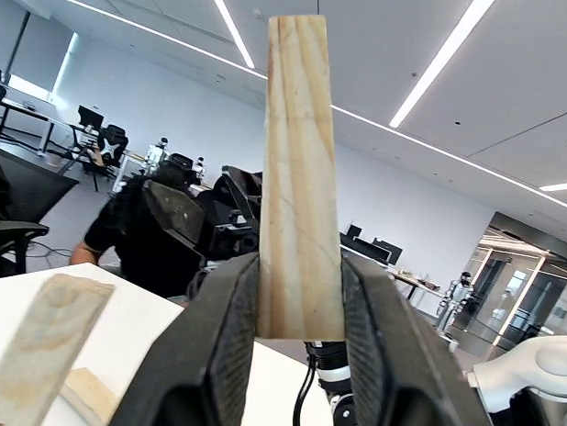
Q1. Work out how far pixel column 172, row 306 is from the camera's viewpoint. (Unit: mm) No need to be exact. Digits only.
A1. 675

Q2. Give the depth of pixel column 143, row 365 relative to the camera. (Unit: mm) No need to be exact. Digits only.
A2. 53

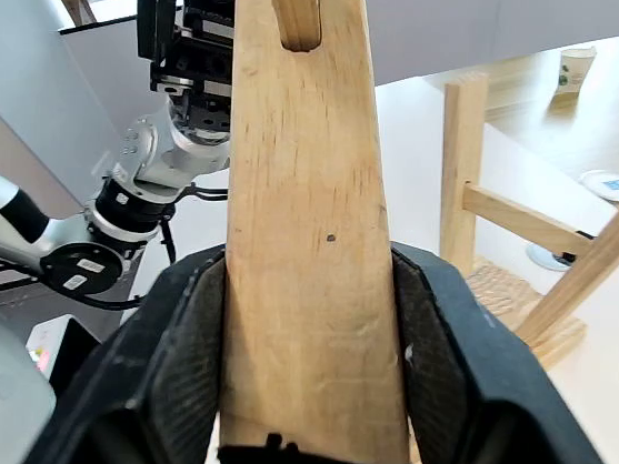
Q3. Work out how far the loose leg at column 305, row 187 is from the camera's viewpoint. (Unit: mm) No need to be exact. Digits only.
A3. 92

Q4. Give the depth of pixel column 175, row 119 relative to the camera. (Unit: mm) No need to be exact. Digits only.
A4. 273

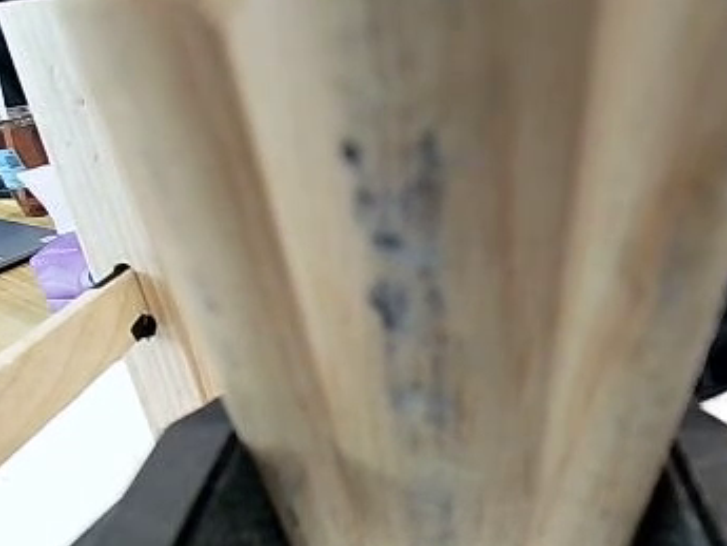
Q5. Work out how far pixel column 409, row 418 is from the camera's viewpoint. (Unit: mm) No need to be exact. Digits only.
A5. 61

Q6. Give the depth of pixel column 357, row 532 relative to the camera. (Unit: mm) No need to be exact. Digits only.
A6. 74

